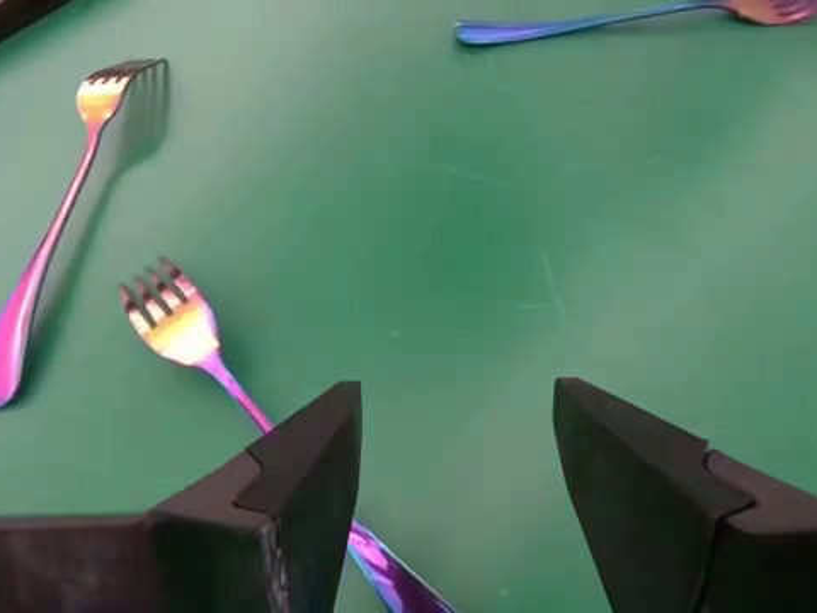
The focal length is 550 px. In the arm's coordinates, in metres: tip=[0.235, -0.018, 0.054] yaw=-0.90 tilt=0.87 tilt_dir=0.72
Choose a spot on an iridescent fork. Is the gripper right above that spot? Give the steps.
Iridescent fork: pixel (501, 31)
Spot straight below the gripper: (454, 489)
Offset right in the image ≈ 0.033 m
Offset up in the image ≈ 0.230 m
Image right, in the arm's axes = (cos(yaw), sin(yaw)) = (cos(-0.90), sin(-0.90)) = (0.622, -0.783)
Image up, in the arm's axes = (-sin(yaw), cos(yaw)) = (0.783, 0.622)
Move = offset right × image right + offset up × image up = 0.033 × (0.622, -0.783) + 0.230 × (0.783, 0.622) = (0.201, 0.117) m
Goal = tip + move = (0.235, -0.018) + (0.201, 0.117) = (0.436, 0.099) m
Length of the move = √(0.201² + 0.117²) = 0.233 m
Lined up (within 0.02 m)? 0.233 ≥ 0.02, so no
